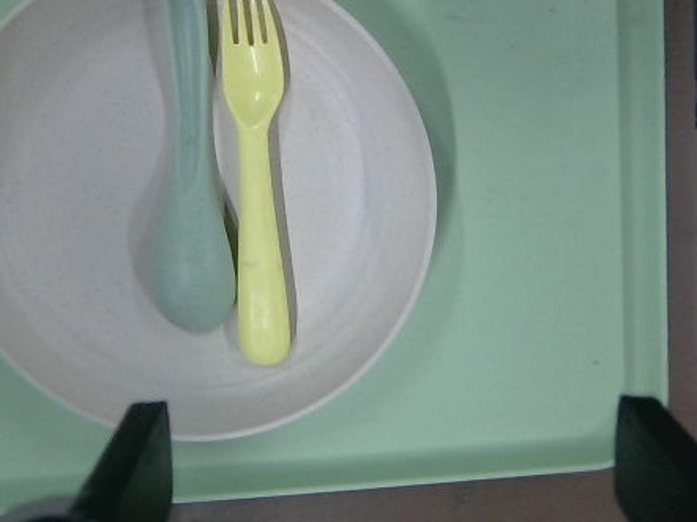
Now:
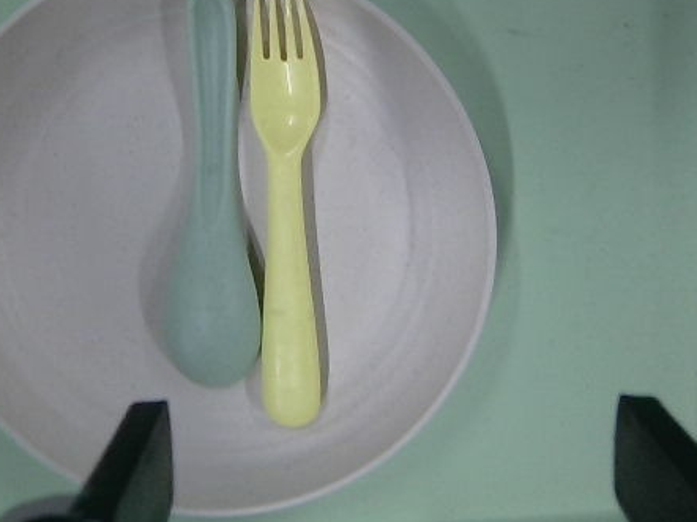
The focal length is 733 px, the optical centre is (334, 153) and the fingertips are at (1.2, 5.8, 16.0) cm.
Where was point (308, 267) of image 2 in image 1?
[276, 225]
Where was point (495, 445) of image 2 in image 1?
[445, 380]
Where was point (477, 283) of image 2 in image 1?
[421, 236]
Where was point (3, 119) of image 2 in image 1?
[7, 99]
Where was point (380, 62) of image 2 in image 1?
[335, 45]
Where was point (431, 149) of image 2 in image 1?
[381, 120]
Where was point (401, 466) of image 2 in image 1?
[362, 397]
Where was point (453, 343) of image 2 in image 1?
[402, 287]
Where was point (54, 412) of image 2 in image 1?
[57, 354]
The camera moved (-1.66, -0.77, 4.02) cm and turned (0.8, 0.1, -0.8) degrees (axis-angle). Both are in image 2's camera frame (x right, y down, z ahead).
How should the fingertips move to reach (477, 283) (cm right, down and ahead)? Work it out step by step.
Same point in image 1: (421, 236)
Lens distortion: small
Without the rotation = (421, 236) rotated by (-0.8, -0.1, 0.8) degrees = (419, 248)
Parallax in x = 419 - 477 = -58 px
Pixels from centre = 419 - 334 = 85 px
Depth = (focal length * move right - pixels from centre * move ahead) / parallax = (733 * (-1.66) - 85 * 4.02) / (-58) = (-1216.78 - 341.7) / (-58) = -1558.48 / (-58) = 26.9 cm
Right of the camera = (x - centre x) * depth / focal length = (477 - 334) * 26.9 / 733 = 5.2 cm
Down from the camera = (y - centre y) * depth / focal length = (283 - 153) * 26.9 / 733 = 4.8 cm
From the fingertips = (right, down, depth) - fingertips = (5.2, 4.8, 26.9) - (1.2, 5.8, 16.0) = (4.0, -1.0, 10.9) cm
Between the fingers? no
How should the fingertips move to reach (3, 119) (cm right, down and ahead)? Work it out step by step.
Same point in image 1: (7, 99)
Lens distortion: small
Without the rotation = (7, 99) rotated by (-0.8, -0.1, 0.8) degrees = (6, 105)
Parallax in y = 105 - 119 = -14 px
Pixels from centre = 105 - 153 = -48 px
Depth = (focal length * move down - pixels from centre * move ahead) / parallax = (733 * (-0.77) - (-48) * 4.02) / (-14) = (-564.41 - (-192.96)) / (-14) = -371.45 / (-14) = 26.5 cm
Right of the camera = (x - centre x) * depth / focal length = (3 - 334) * 26.5 / 733 = -12.0 cm
Down from the camera = (y - centre y) * depth / focal length = (119 - 153) * 26.5 / 733 = -1.2 cm
From the fingertips = (right, down, depth) - fingertips = (-12.0, -1.2, 26.5) - (1.2, 5.8, 16.0) = (-13.2, -7.0, 10.5) cm
Between the fingers? no
